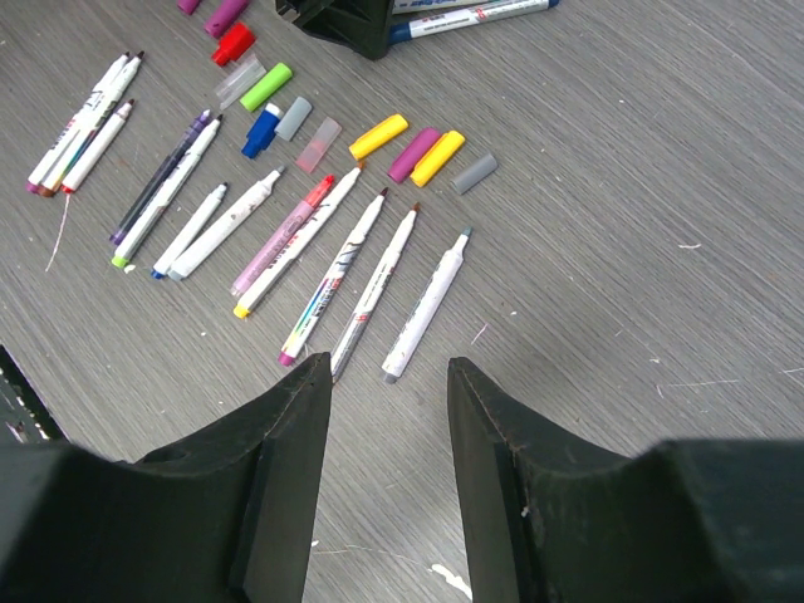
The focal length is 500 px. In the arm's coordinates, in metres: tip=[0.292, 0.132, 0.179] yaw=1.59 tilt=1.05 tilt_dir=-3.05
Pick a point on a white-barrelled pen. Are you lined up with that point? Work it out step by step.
White-barrelled pen: pixel (214, 200)
Spot straight below the gripper: (430, 379)
Error right in the picture ≈ -0.151 m
Error up in the picture ≈ 0.127 m
Picture right, in the arm's axes = (cos(yaw), sin(yaw)) = (cos(1.59), sin(1.59)) = (-0.019, 1.000)
Picture up, in the arm's axes = (-sin(yaw), cos(yaw)) = (-1.000, -0.019)
Move = error right * picture right + error up * picture up = -0.151 * (-0.019, 1.000) + 0.127 * (-1.000, -0.019) = (-0.124, -0.153) m
Goal = tip + move = (0.292, 0.132) + (-0.124, -0.153) = (0.168, -0.021) m
Length of the move = sqrt((-0.124)^2 + (-0.153)^2) = 0.197 m
Lined up (within 0.02 m)? 0.197 >= 0.02, so no
